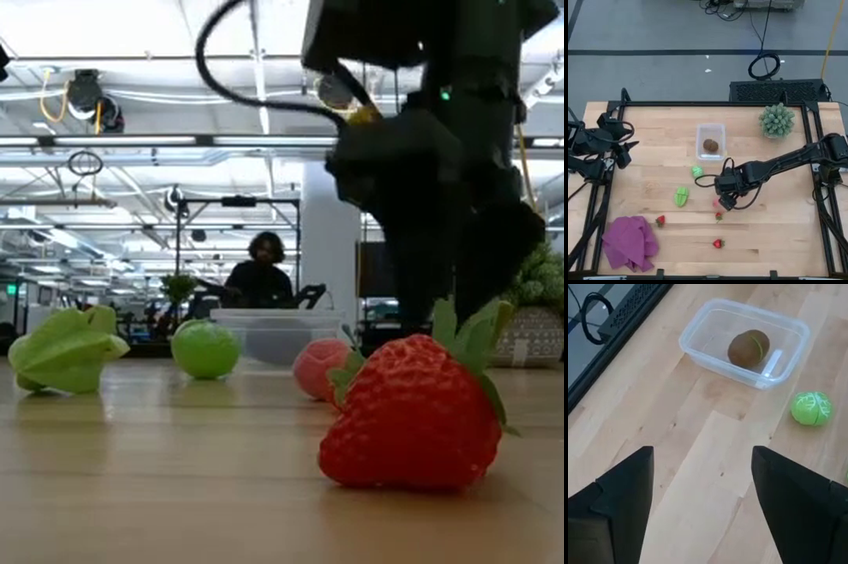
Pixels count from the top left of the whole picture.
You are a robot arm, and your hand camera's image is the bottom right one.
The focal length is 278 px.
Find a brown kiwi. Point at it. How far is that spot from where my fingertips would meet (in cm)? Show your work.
Where the fingertips would meet: pixel (705, 461), depth ≈ 11.0 cm
Brown kiwi: pixel (748, 347), depth ≈ 40.3 cm
Ahead = object depth − fingertip depth = 40.3 − 11.0 = 29.3 cm
Right of the fingertips ≈ 9.0 cm
Down from the fingertips ≈ -11.3 cm
Distance = √(ahead² + right² + down²) = √(29.3² + 9.0² + (-11.3)²) = 32.7 cm
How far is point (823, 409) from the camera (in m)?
0.351
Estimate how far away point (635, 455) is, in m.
0.096
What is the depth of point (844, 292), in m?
0.490
